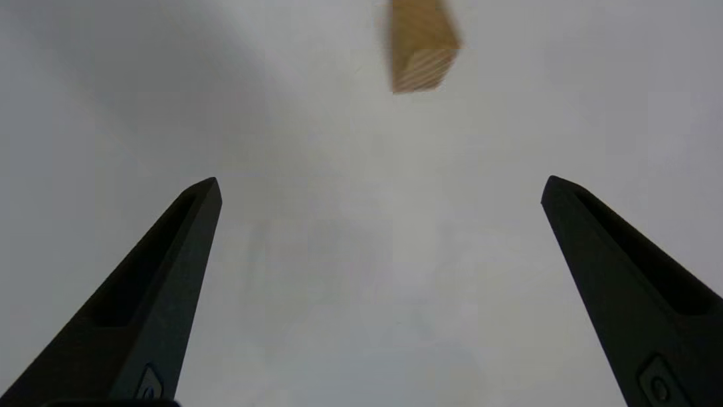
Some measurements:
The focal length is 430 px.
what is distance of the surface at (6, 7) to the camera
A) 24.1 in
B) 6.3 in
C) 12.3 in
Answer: B
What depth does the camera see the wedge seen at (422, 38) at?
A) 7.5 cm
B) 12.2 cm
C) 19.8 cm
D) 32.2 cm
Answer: C
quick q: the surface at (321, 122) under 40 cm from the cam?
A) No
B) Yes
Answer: B
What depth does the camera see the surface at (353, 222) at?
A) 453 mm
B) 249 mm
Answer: B
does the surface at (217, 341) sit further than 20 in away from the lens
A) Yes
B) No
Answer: B
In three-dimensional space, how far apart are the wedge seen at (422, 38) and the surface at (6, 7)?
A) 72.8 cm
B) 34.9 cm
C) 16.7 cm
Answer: C
